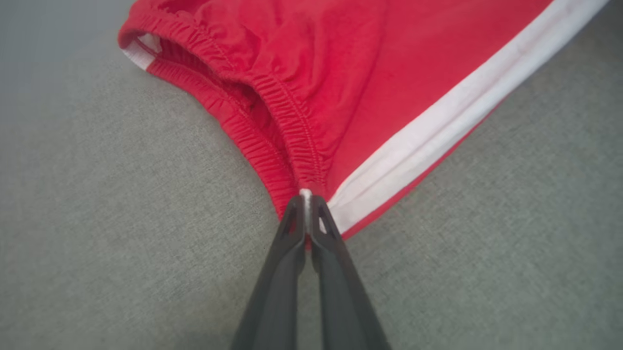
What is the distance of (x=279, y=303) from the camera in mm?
60

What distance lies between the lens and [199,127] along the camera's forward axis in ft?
0.50

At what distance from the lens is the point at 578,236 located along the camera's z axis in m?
0.12

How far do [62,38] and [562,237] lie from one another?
16.32 inches

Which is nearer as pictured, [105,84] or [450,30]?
[450,30]

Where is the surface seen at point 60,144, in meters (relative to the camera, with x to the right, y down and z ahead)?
(-0.182, -0.028, 0.165)

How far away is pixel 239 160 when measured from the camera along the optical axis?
14.0 centimetres

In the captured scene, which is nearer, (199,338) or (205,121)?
(199,338)

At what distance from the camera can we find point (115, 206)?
0.461 ft

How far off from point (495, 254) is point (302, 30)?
162 millimetres

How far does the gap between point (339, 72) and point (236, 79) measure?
58 millimetres

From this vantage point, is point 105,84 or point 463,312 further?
point 105,84

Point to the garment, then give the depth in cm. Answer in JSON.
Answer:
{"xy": [340, 97], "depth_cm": 13.2}

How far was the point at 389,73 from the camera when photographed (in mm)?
141

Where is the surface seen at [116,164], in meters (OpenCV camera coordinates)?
(-0.126, -0.013, 0.151)

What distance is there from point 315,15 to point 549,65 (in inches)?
5.96

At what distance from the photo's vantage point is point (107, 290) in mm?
125

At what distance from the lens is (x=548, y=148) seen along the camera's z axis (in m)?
0.13
